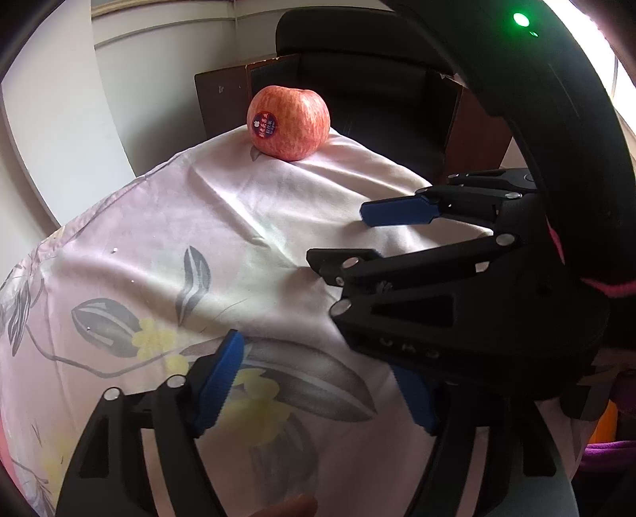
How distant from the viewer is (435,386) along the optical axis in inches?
2.57

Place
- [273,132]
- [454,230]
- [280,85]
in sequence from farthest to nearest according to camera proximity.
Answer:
[280,85], [273,132], [454,230]

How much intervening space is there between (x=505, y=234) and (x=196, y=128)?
138.0 cm

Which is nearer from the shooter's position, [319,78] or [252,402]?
[252,402]

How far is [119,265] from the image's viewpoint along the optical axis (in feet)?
0.481

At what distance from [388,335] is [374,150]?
586 mm

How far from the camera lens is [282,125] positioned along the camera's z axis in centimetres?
18.5

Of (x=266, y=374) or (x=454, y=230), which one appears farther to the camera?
(x=454, y=230)

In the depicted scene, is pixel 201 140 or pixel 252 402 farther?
pixel 201 140

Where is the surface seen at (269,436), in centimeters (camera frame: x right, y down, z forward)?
(-2.2, 7.9, 9.5)

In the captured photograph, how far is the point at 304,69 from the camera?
0.768m

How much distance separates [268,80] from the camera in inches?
23.29

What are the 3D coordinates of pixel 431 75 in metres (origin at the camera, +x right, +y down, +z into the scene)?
(0.427, -0.720, 0.620)

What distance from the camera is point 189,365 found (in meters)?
0.113

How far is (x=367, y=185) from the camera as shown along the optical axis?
0.196 m

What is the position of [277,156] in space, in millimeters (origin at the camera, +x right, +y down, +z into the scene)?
(-38, -108, 214)

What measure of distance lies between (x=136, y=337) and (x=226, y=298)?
68 mm

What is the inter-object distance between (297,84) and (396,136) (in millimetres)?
554

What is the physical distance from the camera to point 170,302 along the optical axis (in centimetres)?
13.3

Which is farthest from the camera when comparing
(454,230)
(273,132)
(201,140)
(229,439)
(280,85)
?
(201,140)

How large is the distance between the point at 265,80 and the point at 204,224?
27.04 inches

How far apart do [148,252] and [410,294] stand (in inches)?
7.27

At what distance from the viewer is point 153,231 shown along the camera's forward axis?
0.171 metres
